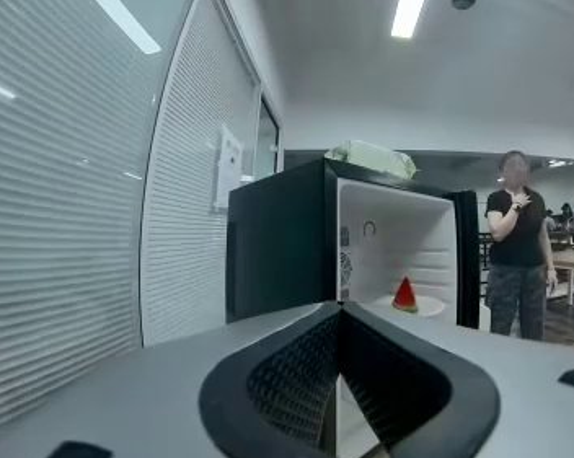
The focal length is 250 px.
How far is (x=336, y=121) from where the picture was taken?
284.6cm

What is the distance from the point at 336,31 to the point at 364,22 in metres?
0.366

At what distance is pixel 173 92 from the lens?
90.2 cm

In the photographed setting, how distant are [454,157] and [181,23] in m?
3.609

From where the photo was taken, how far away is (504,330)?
119.3cm

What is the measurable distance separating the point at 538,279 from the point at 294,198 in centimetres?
179.1

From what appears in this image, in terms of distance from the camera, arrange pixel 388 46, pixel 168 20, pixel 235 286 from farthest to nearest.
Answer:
pixel 388 46
pixel 168 20
pixel 235 286

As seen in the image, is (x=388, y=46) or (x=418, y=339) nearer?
(x=418, y=339)

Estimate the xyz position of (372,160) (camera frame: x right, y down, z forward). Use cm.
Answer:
(14.7, -11.8, 39.9)

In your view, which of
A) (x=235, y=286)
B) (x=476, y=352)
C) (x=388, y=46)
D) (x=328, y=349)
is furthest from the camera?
(x=388, y=46)

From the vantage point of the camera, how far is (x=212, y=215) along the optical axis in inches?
52.98

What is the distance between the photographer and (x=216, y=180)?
4.435ft

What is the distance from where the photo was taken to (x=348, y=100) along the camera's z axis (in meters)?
2.802

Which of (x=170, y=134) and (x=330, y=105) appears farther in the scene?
(x=330, y=105)

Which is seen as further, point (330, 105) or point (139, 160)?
point (330, 105)

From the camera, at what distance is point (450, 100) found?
2.489m

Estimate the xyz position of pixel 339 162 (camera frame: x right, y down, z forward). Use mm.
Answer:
(66, -84, 297)

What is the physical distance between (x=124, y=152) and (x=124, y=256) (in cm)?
32.7

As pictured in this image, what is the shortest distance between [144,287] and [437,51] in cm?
374.8

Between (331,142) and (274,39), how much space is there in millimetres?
1363

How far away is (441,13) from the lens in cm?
173.4

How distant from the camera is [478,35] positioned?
1844mm

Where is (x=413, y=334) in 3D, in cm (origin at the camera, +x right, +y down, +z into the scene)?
(4.3, 3.9, 7.9)
